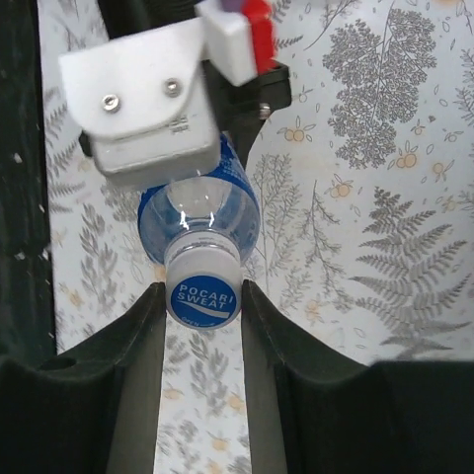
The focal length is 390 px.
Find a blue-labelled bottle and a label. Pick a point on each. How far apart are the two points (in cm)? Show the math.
Blue-labelled bottle: pixel (198, 222), depth ≈ 16.5 cm
Label: pixel (202, 298), depth ≈ 13.8 cm
Difference in the image plane ≈ 2.8 cm
Depth difference = 16.5 − 13.8 = 2.7 cm
Total distance = √(difference in the image plane² + depth difference²) = √(2.8² + 2.7²) = 3.9 cm
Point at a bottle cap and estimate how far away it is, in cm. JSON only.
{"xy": [202, 262], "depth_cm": 14.1}
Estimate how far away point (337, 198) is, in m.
0.337
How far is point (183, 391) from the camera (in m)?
0.080
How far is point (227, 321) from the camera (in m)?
0.101
